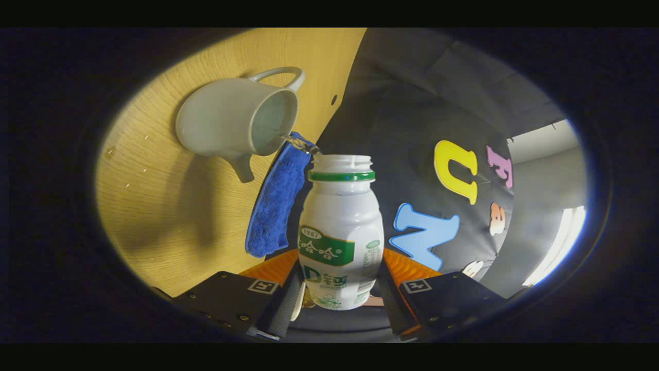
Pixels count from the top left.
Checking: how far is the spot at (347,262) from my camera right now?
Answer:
88 mm
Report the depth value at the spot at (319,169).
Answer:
86 mm
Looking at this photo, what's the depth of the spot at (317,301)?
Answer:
108 mm
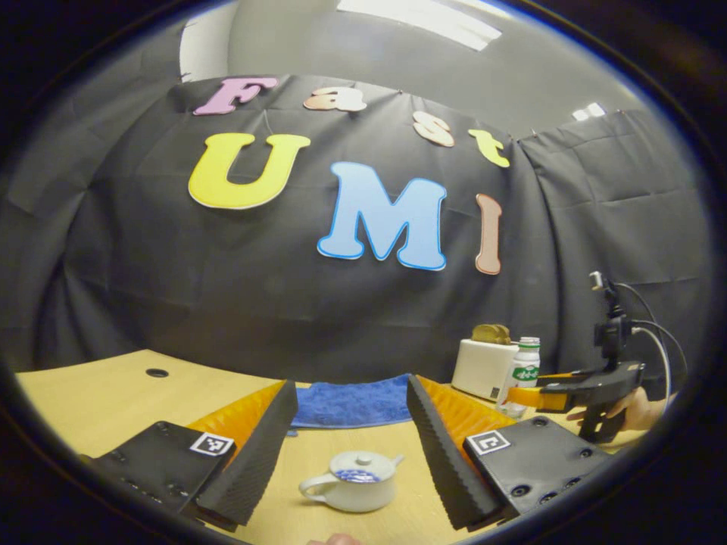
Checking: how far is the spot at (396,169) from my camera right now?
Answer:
694 mm
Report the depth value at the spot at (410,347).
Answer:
631 mm
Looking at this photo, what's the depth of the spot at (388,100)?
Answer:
774 mm
